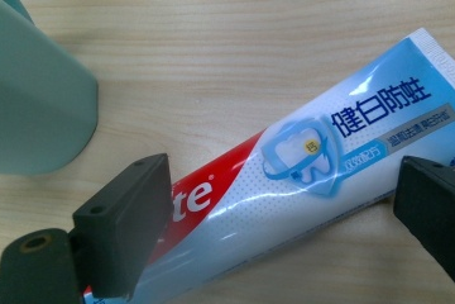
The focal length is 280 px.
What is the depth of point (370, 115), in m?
0.10
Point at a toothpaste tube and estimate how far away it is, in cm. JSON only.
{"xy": [314, 167], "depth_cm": 9.8}
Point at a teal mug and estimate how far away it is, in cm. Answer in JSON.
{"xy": [43, 85], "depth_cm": 12.2}
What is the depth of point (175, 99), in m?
0.15
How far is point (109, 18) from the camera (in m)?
0.17
